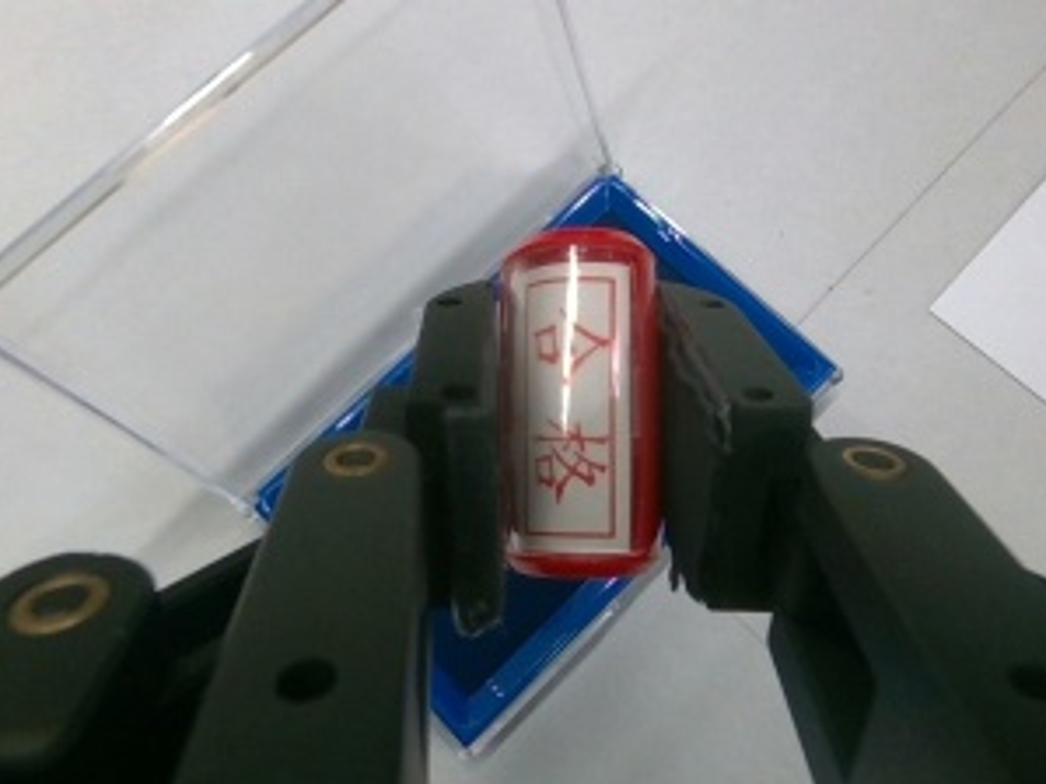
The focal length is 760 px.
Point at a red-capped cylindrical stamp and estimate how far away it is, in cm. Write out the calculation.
Position in the image: (578, 390)
Edges: (580, 229), (580, 575)
Size in pixels = 575 − 229 = 346 px
Actual size ≈ 4.7 cm
Distance = focal length × actual size / size in pixels = 760 × 4.7 / 346 = 10.3 cm
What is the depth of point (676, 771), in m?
0.189
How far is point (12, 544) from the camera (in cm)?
21.0
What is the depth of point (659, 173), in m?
0.227
